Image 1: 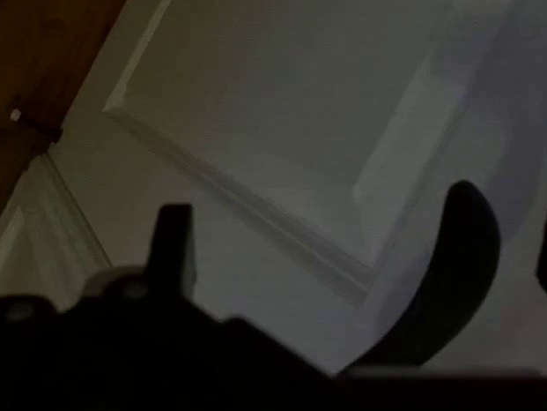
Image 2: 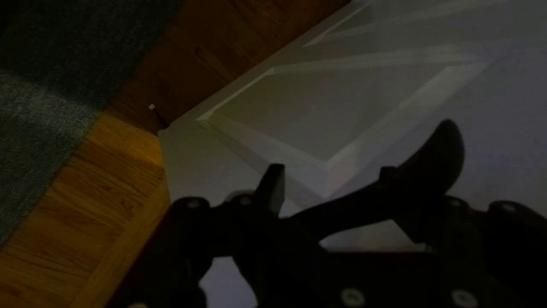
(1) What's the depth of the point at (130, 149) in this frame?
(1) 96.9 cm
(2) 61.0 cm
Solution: (1)
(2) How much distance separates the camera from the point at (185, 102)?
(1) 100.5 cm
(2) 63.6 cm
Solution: (1)
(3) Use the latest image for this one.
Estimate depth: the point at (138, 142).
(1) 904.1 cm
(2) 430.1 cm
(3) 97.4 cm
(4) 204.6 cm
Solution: (3)
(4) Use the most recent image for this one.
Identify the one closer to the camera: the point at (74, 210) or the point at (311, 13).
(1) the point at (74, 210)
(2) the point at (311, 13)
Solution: (1)
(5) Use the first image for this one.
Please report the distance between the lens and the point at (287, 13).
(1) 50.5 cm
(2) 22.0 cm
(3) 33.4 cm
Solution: (1)
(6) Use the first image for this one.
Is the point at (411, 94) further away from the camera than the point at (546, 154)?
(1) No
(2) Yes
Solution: (2)
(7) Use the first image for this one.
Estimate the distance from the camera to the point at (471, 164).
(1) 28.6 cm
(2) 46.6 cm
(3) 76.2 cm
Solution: (1)
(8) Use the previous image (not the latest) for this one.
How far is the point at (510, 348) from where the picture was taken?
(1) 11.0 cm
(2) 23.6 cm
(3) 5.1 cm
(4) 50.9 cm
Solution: (2)
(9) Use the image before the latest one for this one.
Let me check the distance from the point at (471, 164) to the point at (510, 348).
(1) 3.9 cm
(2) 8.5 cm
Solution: (2)
